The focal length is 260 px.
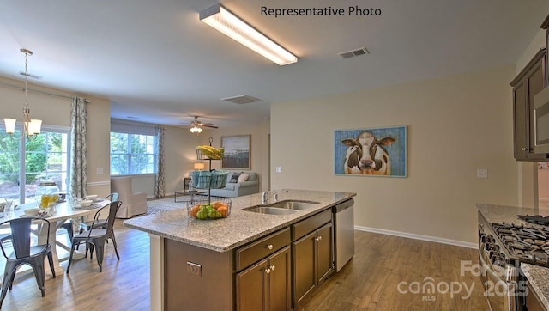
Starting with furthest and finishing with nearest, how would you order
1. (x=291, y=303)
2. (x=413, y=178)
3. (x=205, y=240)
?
(x=413, y=178), (x=291, y=303), (x=205, y=240)

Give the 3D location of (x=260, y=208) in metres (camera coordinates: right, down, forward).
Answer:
(-0.15, 0.56, 2.73)

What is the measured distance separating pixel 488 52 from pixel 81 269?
571 cm

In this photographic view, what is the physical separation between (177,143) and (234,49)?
7621 millimetres

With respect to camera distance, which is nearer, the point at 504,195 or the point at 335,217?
the point at 335,217

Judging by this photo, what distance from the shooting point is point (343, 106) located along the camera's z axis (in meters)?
5.02

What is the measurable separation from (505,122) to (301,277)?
12.0ft

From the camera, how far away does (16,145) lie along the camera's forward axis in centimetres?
429

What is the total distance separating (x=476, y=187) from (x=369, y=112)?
200cm

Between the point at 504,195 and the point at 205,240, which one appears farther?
the point at 504,195

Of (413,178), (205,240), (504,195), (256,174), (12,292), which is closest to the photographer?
(205,240)

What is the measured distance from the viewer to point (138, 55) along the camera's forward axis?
318 cm

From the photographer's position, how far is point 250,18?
238cm

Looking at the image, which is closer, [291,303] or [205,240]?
[205,240]

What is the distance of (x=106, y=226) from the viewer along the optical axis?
3.45 m

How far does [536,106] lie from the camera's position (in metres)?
1.75

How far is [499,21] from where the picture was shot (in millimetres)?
2445

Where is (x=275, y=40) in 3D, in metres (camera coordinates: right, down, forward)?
(0.01, -1.25, 2.84)

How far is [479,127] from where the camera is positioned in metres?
3.83

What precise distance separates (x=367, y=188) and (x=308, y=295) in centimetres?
280

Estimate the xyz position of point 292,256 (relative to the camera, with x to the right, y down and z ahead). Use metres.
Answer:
(0.16, 0.86, 2.20)

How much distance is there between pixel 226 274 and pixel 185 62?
2.81m

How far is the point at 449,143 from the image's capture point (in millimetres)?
4043
